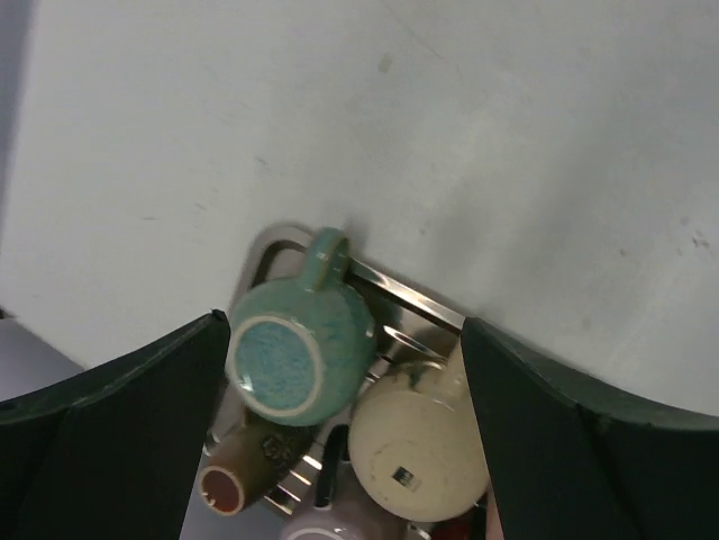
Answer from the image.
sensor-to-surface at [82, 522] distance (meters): 0.08
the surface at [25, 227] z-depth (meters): 0.50
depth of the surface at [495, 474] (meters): 0.11
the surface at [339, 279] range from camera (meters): 0.34
